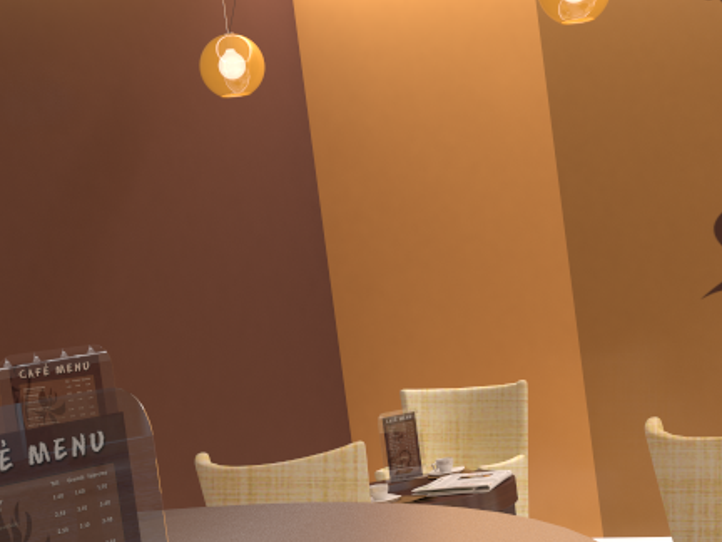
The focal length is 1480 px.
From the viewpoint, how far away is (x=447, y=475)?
6.28 meters

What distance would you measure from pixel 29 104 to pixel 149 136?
0.80 metres

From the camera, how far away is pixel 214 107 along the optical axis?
7760 millimetres

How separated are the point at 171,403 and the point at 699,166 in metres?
2.79

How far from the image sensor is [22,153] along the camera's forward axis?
6.57m

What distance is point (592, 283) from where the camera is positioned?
24.4 feet

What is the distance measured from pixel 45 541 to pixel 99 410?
4.9 inches

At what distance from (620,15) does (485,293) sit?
5.28 feet

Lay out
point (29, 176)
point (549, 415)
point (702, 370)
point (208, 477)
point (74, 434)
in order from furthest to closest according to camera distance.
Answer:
point (549, 415), point (702, 370), point (29, 176), point (208, 477), point (74, 434)

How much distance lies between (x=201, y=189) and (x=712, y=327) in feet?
8.67

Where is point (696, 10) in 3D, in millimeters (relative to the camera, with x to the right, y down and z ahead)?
(1603, -1246, 7024)

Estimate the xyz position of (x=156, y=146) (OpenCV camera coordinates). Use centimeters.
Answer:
(-98, -60, 735)

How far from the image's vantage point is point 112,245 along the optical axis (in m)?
7.01

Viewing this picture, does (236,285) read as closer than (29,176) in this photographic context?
No

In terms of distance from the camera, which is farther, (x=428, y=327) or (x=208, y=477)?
(x=428, y=327)

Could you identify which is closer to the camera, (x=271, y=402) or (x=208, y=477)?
(x=208, y=477)

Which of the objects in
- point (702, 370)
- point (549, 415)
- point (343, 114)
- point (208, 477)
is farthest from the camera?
point (343, 114)

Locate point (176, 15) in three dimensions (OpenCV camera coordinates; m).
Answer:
(-0.91, -1.27, 7.59)

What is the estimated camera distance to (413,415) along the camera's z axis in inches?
247

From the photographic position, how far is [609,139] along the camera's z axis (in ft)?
24.1

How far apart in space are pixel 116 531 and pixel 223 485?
13.0 feet

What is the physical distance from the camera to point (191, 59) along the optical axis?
7.65 meters

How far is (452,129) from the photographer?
7868mm
